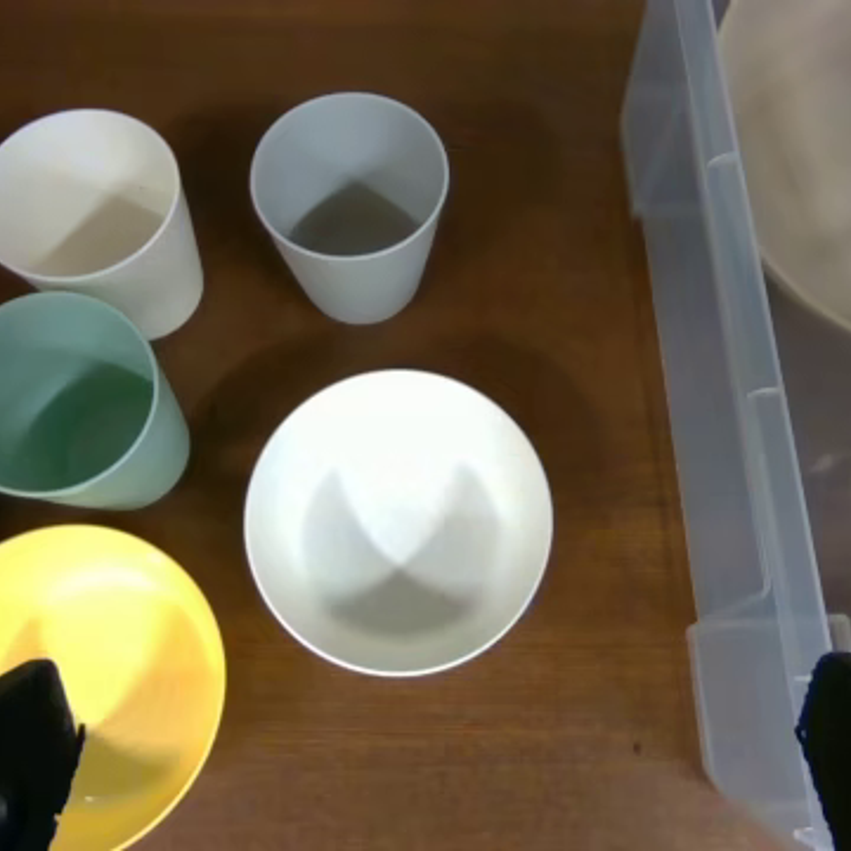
Query: If the white cup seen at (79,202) were pushed directly toward the centre of the photo, which way would it move in the image, right or left?
Result: right
Query: Would lifting the yellow bowl seen at (74,594) straight up in the picture leave it on the right side of the image?
Result: no
Query: With the gripper at the image centre, which of its sides is more likely to bump the yellow bowl seen at (74,594), right or left?
Result: left
